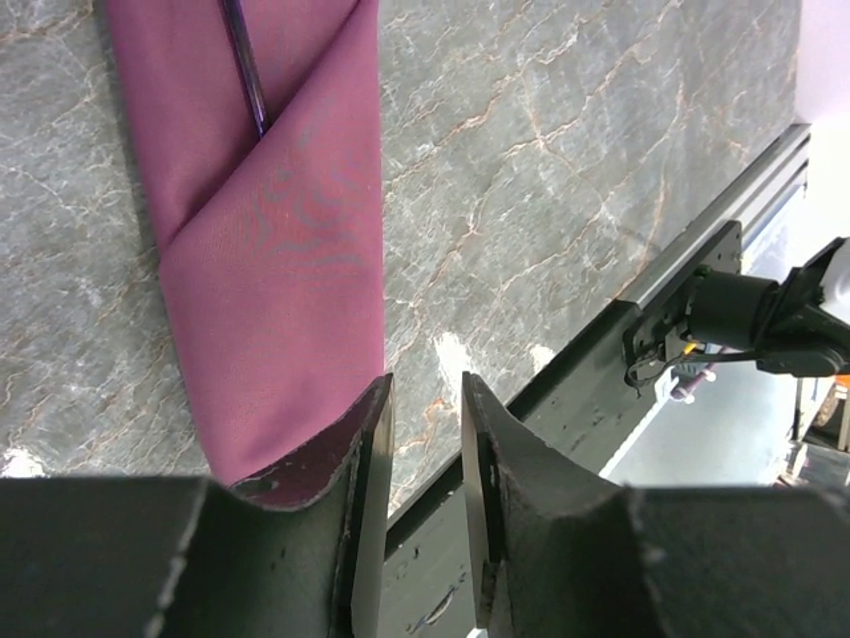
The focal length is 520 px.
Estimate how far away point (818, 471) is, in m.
0.849
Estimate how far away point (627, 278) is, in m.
0.394
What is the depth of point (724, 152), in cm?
45.5
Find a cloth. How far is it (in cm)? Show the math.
Location: (267, 225)
Edges: (156, 242), (379, 236)
Span in pixels = √((379 − 156)² + (242 − 236)²) = 223 px
Real span ≈ 8.3 cm
Distance = focal length × real span ÷ span in pixels = 520 × 8.3 ÷ 223 = 19.4 cm
